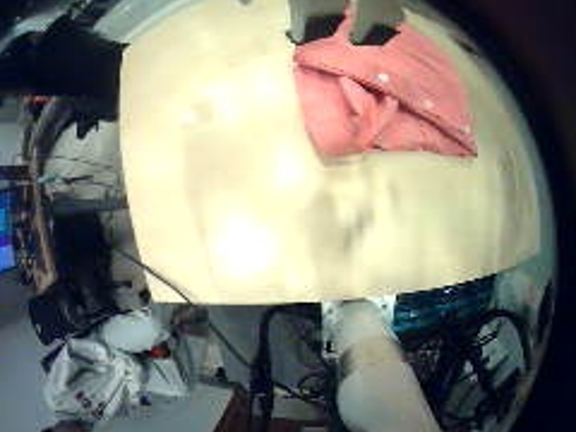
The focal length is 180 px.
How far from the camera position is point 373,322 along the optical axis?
22.4 centimetres

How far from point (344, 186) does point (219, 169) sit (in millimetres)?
185

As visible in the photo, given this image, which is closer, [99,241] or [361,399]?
[361,399]

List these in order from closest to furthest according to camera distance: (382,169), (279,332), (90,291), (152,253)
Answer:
1. (382,169)
2. (152,253)
3. (279,332)
4. (90,291)

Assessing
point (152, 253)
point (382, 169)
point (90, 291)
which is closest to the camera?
point (382, 169)

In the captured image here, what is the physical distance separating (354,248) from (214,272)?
22.7 centimetres

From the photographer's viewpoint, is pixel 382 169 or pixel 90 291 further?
pixel 90 291

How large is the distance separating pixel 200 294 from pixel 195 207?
0.162 m

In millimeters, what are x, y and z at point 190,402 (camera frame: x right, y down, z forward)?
(-727, 1581, 835)

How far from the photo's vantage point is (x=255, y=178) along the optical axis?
268 millimetres

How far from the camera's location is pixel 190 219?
0.278 m

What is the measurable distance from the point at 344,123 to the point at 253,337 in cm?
57.2

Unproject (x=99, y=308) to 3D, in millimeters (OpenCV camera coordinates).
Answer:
(-1732, 793, 906)

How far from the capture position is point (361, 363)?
0.155m

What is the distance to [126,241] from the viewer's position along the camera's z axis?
1.058m

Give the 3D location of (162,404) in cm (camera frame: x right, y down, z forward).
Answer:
(-98.0, 160.7, 71.0)

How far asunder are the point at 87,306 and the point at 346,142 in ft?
6.830

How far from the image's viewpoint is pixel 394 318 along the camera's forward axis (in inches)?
12.27

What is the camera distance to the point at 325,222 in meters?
0.263

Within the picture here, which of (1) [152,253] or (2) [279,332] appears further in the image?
(2) [279,332]

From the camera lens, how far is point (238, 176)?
0.269 meters

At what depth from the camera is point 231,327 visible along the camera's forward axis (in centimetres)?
47.3

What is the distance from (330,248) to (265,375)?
20.0 cm
